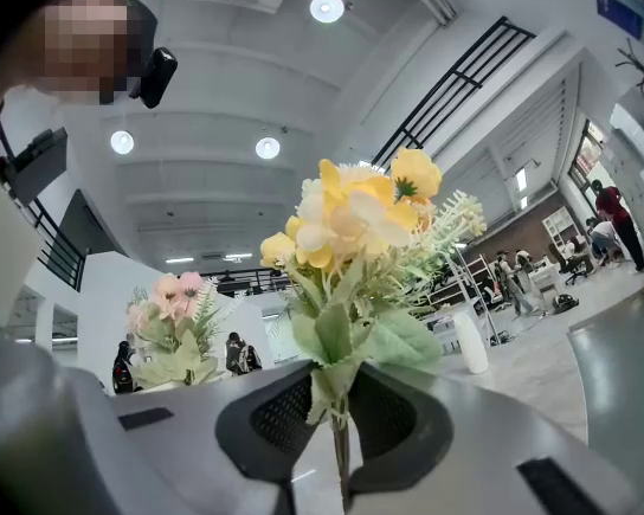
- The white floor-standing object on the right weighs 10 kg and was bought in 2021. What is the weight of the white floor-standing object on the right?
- It weighs 10 kg.
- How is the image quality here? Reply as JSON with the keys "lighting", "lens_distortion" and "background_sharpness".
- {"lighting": "bright indoor lighting", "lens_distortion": "strong wide-angle curve", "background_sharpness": "somewhat soft"}
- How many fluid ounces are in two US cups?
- Two US cups hold 16 US fluid ounces.
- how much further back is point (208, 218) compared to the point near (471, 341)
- My estimate is 499 cm.
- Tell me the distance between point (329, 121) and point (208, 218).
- Just about 460 cm.
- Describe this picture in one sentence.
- A black two-fingered gripper holds the stem of a bunch of artificial-looking flowers in a large, high-ceilinged indoor space with people working in the background.
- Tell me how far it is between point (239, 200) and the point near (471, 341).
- roughly 608 cm
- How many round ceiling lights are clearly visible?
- Three round lights.
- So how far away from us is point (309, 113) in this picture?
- Maybe 366 cm.
